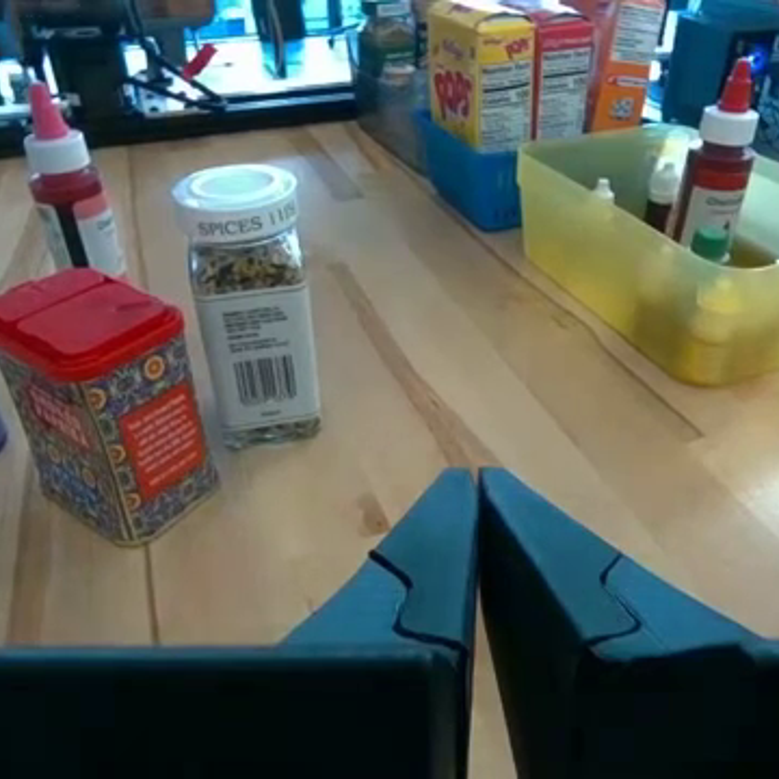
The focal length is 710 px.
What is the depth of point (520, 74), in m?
0.428
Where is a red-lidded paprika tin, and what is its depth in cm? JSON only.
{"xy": [76, 332], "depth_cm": 22.3}
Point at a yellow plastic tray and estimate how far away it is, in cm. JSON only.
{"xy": [725, 323], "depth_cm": 31.3}
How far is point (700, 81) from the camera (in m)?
2.709
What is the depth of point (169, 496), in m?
0.258
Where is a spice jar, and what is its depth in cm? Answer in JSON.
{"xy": [236, 197], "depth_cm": 24.4}
